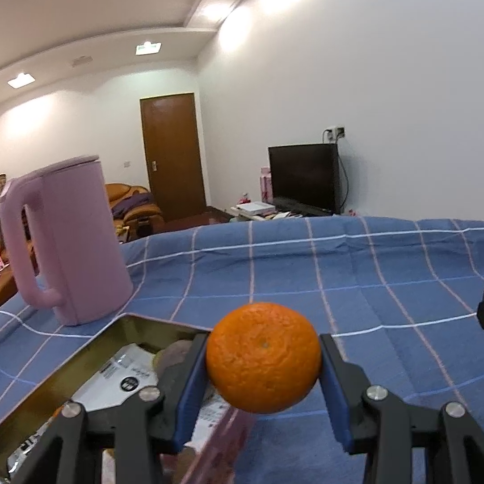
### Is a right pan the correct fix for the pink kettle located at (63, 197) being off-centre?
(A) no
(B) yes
(A)

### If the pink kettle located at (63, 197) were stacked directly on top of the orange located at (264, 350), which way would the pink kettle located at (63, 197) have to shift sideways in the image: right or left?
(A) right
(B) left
(A)

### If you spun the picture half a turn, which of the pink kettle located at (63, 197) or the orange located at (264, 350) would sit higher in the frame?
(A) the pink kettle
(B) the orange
(B)

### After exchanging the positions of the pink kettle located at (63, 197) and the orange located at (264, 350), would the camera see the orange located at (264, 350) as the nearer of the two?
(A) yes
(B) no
(B)

